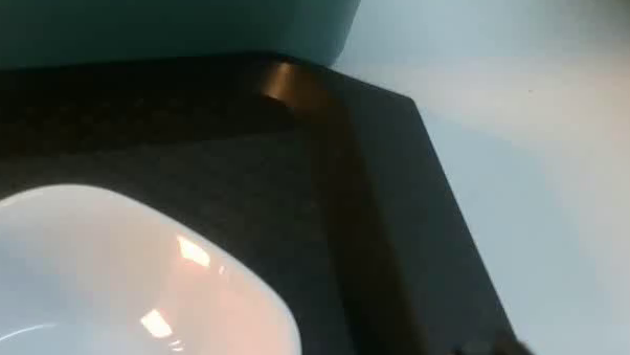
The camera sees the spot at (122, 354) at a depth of 279 mm.
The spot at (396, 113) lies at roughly 349 mm from the camera.
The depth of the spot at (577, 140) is 381 mm.
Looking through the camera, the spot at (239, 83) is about 388 mm away.
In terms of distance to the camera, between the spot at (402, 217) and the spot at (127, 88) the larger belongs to the spot at (127, 88).
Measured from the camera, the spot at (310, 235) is 328 mm away.
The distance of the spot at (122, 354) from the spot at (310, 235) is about 81 mm.
